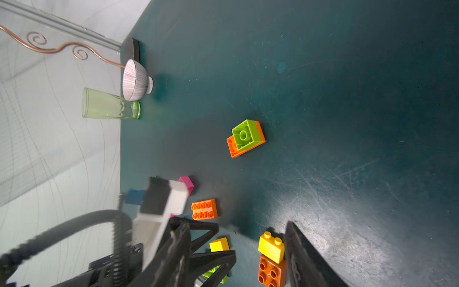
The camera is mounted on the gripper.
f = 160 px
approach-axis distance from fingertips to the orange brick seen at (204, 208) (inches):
6
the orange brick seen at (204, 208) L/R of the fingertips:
left
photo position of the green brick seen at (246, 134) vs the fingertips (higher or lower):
higher
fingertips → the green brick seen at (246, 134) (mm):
148
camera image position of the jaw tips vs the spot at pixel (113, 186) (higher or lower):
lower
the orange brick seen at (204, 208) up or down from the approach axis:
down
